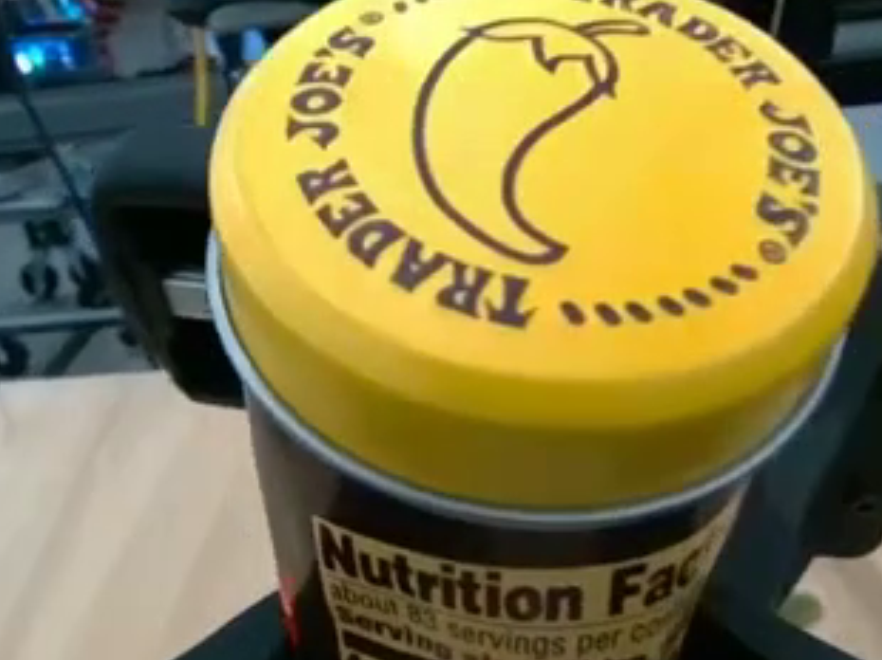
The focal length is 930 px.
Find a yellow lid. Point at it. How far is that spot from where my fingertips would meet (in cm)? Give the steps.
Where the fingertips would meet: pixel (502, 629), depth ≈ 11.0 cm
Yellow lid: pixel (544, 203), depth ≈ 6.0 cm
Forward = object depth − fingertip depth = 6.0 − 11.0 = -5.0 cm
Right of the fingertips ≈ -0.2 cm
Down from the fingertips ≈ -3.6 cm
Straight-line distance = √(forward² + right² + down²) = √((-5.0)² + (-0.2)² + (-3.6)²) = 6.2 cm
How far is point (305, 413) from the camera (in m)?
0.061
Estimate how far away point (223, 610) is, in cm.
30.8
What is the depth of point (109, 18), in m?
2.459
